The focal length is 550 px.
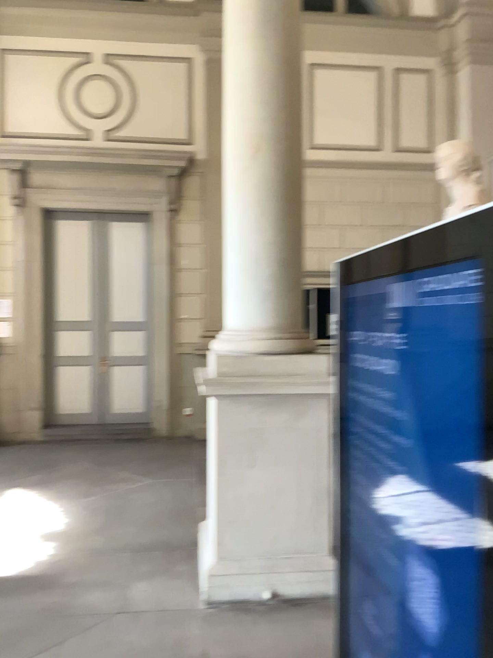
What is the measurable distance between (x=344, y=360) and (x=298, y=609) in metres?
2.47

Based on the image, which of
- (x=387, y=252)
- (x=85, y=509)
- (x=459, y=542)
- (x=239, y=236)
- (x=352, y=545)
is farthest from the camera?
(x=85, y=509)

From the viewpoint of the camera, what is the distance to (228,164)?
135 inches

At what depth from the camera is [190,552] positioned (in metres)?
3.93

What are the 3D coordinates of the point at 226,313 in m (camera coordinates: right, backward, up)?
(-0.12, -3.44, 0.05)

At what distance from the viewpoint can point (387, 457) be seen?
3.40ft

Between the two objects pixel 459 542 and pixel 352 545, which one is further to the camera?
pixel 352 545

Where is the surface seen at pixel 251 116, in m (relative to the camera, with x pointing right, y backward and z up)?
(0.04, -3.42, 1.28)

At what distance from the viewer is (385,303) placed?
3.43ft

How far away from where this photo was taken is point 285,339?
11.2 feet

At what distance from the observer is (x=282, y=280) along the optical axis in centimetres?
345

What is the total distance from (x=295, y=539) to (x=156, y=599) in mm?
898

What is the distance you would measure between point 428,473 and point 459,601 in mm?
183

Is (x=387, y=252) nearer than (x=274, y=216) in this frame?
Yes

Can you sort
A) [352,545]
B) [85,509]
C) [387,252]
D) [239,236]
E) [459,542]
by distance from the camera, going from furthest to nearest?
[85,509] > [239,236] > [352,545] > [387,252] > [459,542]

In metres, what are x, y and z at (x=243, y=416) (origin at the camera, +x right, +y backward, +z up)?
(-0.01, -3.29, -0.57)

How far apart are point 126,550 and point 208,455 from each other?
1.24 m

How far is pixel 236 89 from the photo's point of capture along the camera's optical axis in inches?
134

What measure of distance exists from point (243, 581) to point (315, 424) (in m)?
1.02

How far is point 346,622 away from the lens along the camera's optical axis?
1229 millimetres

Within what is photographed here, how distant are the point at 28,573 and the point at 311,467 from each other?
6.51 feet

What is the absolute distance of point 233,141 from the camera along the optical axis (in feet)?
11.2

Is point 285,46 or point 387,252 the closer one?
point 387,252
